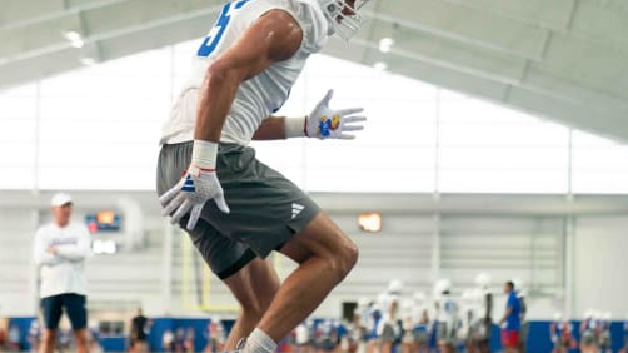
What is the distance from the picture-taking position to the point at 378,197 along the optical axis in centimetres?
4060

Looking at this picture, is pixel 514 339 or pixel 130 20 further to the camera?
pixel 130 20

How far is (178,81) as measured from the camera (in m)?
40.2

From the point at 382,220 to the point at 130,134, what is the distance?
876 cm

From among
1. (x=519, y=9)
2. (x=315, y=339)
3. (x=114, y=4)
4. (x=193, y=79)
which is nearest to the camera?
(x=193, y=79)

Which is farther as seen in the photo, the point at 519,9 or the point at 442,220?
the point at 442,220

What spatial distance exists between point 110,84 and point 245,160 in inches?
1429

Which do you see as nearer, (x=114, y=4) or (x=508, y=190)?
(x=114, y=4)

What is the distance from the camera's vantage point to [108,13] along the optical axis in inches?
1295

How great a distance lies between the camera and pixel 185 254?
40.9m

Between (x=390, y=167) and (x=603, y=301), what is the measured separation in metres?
8.57

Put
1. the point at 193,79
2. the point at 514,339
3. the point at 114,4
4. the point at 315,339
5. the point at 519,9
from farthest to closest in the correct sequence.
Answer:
the point at 315,339
the point at 114,4
the point at 519,9
the point at 514,339
the point at 193,79

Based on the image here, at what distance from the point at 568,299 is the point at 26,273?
18.2 metres

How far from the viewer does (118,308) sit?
41.1 meters

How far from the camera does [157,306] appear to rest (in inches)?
1613

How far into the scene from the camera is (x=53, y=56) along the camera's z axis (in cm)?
3782

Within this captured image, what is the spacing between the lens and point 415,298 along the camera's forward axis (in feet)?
128

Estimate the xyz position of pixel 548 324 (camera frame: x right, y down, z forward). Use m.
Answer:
(7.80, 4.93, 40.95)

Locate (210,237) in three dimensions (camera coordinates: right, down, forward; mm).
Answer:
(-410, 241, 4914)

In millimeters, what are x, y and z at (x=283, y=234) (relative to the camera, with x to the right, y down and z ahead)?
(-113, 215, 4558)

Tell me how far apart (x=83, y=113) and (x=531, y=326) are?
53.5 feet

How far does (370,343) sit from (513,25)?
899cm

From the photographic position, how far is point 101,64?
40117mm
